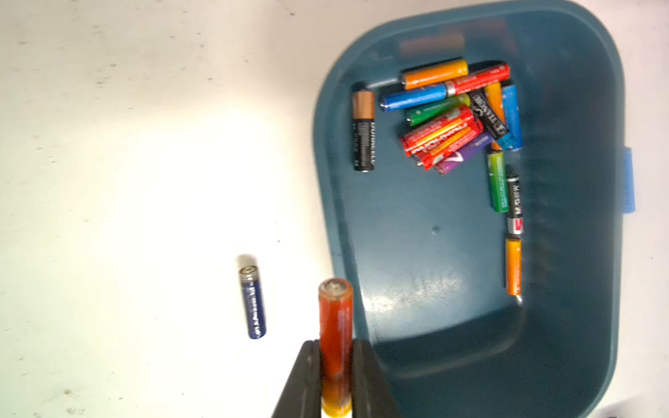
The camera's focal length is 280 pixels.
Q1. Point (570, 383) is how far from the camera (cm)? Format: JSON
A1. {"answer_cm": 19.8}

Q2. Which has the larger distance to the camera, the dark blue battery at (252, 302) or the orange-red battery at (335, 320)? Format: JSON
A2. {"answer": "dark blue battery"}

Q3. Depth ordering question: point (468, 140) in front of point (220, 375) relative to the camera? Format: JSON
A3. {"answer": true}

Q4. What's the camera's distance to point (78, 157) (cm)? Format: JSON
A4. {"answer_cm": 18.2}

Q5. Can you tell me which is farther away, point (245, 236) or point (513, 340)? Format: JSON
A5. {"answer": "point (513, 340)"}

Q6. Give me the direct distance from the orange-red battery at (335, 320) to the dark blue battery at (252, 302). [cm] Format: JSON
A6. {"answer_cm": 13.5}

